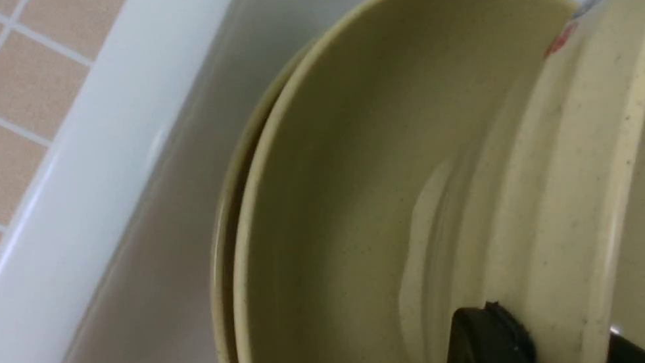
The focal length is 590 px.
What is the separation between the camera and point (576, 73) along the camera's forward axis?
0.105 metres

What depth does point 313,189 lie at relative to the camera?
221 millimetres

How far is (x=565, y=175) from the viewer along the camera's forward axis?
9.9 cm

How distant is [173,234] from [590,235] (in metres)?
0.204

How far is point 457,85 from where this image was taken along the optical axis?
9.44 inches

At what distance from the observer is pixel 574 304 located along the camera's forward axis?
0.091 metres

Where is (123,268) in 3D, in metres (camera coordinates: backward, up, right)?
(-0.253, -0.038, -0.087)

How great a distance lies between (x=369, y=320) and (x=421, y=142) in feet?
0.244

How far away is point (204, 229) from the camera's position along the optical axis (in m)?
0.271

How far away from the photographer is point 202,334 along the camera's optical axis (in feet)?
0.862

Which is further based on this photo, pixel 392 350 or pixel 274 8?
pixel 274 8

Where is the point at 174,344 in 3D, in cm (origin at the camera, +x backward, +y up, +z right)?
(-25.6, -7.2, -6.5)

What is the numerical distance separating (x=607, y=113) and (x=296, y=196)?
0.430 feet

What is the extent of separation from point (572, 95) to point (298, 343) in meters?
0.135

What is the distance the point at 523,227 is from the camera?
107mm

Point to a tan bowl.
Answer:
(563, 157)

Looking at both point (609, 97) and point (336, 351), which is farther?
point (336, 351)

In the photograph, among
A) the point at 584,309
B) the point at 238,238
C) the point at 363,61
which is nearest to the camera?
the point at 584,309
